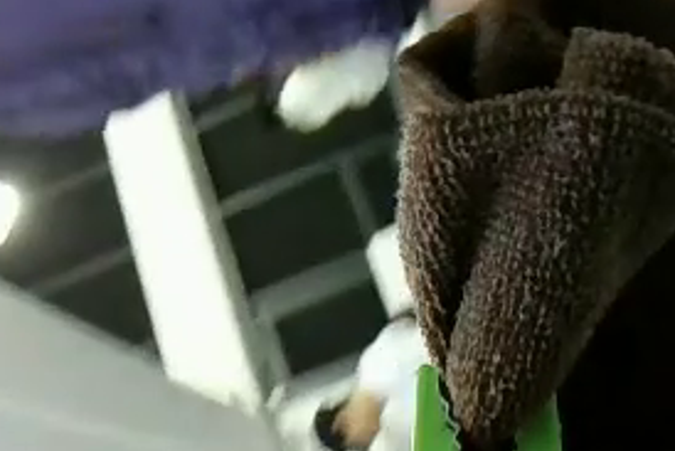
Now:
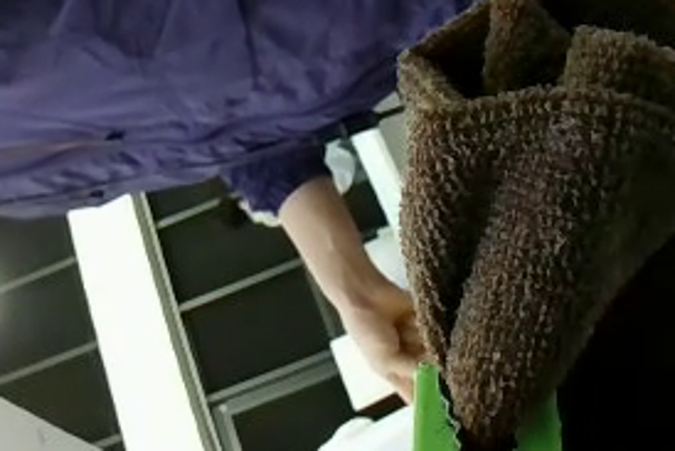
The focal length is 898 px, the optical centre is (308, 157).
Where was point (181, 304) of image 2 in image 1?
[221, 201]
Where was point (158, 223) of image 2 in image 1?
[198, 122]
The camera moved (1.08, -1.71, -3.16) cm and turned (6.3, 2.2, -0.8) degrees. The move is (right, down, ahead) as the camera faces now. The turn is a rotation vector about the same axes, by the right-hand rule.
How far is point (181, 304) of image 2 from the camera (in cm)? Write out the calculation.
Match in image 1: (221, 201)
Lens distortion: small
Without the rotation = (221, 201) rotated by (-6.3, -2.2, 0.8) degrees = (183, 300)
Parallax in y = 300 − 304 = -4 px, too small to triangulate
Depth ≈ 684.5 cm
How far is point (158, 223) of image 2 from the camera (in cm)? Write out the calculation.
Match in image 1: (198, 122)
Lens distortion: small
Without the rotation = (198, 122) rotated by (-6.3, -2.2, 0.8) degrees = (162, 219)
Parallax in x = 162 − 158 = 4 px, too small to triangulate
Depth ≈ 693.7 cm
